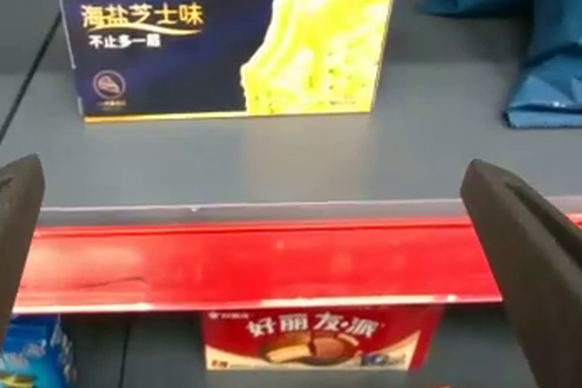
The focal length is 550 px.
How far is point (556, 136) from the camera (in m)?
0.299
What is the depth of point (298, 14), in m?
0.300
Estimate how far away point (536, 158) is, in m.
0.286
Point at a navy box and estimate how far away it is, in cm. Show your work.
Pixel: (229, 4)
Edge pixels: (61, 12), (392, 2)
Span in pixels = sqrt((392 - 61)**2 + (12 - 2)**2) = 331 px
Physical span ~ 17.8 cm
Depth = focal length * physical span / span in pixels = 550 * 17.8 / 331 = 29.6 cm
